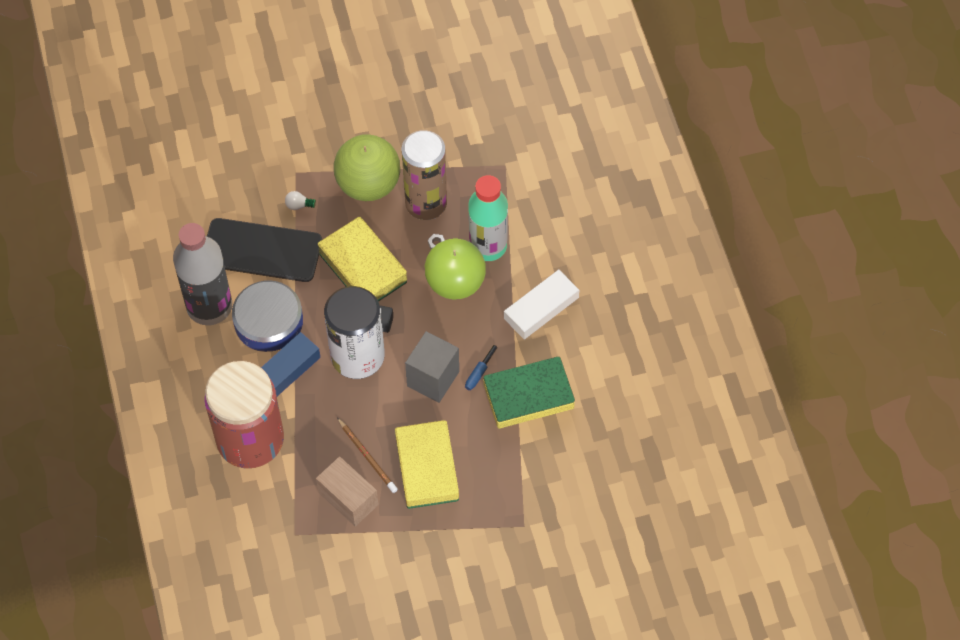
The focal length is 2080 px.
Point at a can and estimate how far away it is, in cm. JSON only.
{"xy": [354, 332], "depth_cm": 241.8}
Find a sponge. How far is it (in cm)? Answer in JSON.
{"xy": [427, 464], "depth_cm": 244.3}
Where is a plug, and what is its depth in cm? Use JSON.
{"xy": [479, 370], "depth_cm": 251.5}
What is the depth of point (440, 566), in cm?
241.2
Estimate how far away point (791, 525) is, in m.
2.434
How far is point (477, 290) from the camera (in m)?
2.581
